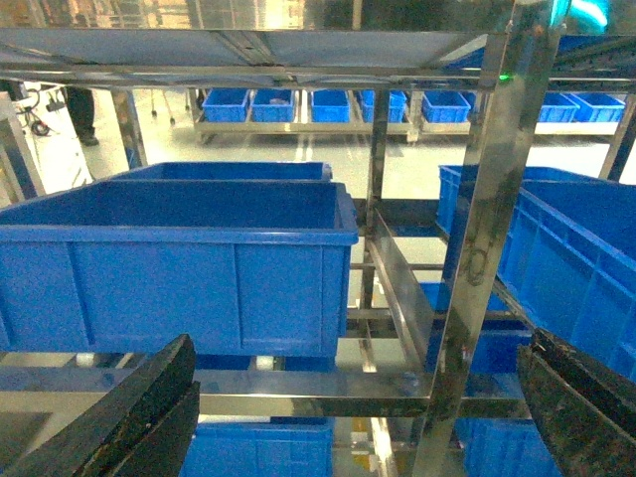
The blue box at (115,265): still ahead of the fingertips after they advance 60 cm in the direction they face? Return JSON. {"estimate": false}
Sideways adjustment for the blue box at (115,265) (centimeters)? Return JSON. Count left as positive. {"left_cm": 25.2}
